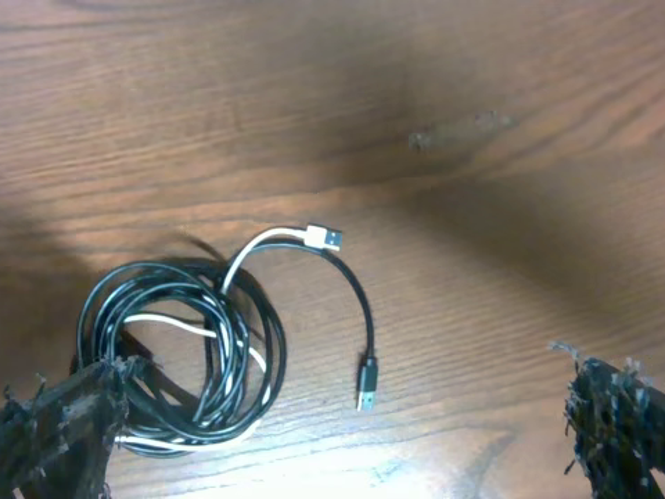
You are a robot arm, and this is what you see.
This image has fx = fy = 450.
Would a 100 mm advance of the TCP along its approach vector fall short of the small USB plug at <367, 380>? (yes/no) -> Yes.
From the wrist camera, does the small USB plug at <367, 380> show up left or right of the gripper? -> right
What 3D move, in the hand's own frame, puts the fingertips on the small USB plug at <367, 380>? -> Right by 19 mm, down by 141 mm, forward by 173 mm.
